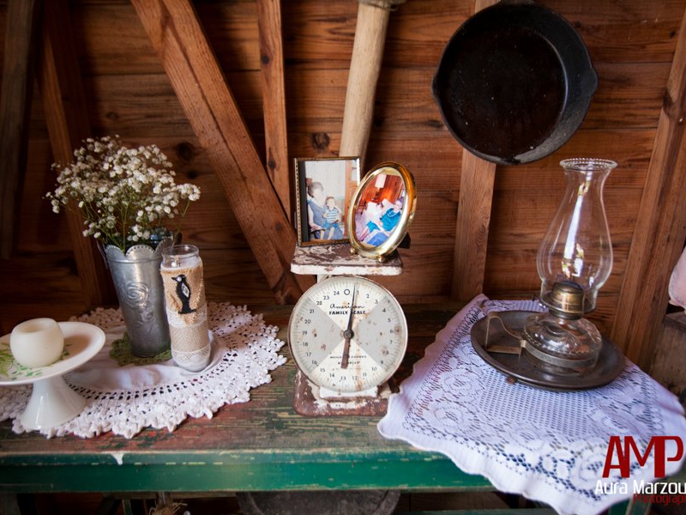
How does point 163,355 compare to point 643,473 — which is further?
point 163,355

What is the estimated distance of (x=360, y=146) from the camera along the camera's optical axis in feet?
3.78

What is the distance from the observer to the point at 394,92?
4.02ft

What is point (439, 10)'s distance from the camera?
1.17 metres

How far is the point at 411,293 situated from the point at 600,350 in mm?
565

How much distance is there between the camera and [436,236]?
1.39m

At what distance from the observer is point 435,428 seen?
82cm

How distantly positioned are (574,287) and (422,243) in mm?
525

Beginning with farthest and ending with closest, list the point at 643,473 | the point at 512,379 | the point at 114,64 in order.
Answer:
the point at 114,64 > the point at 512,379 > the point at 643,473

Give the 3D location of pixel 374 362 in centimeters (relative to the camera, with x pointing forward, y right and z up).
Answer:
(88, 6, -21)

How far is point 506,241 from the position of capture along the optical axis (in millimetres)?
1409

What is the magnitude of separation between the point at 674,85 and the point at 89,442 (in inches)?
65.9

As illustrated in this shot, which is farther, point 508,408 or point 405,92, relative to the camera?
point 405,92

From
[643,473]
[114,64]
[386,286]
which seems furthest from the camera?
[386,286]

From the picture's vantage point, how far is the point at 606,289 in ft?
4.80

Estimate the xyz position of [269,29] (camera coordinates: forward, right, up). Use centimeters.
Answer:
(109, -18, 57)

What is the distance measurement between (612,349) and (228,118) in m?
1.10

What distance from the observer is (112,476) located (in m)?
0.81

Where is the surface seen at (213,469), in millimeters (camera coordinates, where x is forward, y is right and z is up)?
(817, -243, -399)

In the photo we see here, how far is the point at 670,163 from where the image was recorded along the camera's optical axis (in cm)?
130

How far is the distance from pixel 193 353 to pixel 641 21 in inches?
56.4

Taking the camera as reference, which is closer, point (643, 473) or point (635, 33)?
point (643, 473)

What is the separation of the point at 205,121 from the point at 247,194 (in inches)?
8.6
